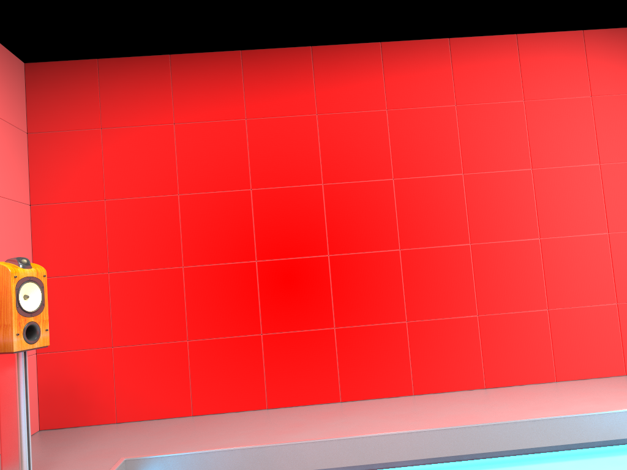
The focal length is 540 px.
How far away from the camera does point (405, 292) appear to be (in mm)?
3759

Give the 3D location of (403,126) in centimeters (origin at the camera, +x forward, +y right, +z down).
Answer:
(385, 64, -77)

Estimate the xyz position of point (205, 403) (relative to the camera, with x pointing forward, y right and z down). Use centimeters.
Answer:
(364, -72, 113)

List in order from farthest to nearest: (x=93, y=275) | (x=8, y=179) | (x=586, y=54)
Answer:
(x=586, y=54) → (x=93, y=275) → (x=8, y=179)

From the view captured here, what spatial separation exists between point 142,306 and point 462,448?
2.20 meters

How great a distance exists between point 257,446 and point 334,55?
2.64 metres

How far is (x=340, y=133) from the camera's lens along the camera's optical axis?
12.6 ft

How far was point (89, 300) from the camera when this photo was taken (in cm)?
366

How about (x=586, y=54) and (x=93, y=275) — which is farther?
(x=586, y=54)

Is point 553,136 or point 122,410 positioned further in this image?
point 553,136

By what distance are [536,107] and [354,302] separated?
192 centimetres

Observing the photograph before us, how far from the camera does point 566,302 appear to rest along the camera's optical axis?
12.5 feet

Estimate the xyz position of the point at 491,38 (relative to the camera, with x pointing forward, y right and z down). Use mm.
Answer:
(3939, 1290, -1424)

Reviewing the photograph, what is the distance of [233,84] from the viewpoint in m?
3.82

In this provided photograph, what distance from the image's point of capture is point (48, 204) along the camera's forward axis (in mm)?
3696

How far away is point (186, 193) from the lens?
3.74 metres

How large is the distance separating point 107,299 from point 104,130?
45.8 inches

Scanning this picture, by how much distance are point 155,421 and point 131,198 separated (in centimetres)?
150

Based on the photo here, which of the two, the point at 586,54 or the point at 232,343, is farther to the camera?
the point at 586,54

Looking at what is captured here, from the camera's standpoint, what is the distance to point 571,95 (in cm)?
393

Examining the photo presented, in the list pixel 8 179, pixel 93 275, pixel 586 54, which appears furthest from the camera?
pixel 586 54

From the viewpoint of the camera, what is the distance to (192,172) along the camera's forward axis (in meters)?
3.76

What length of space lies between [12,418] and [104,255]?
4.78 feet
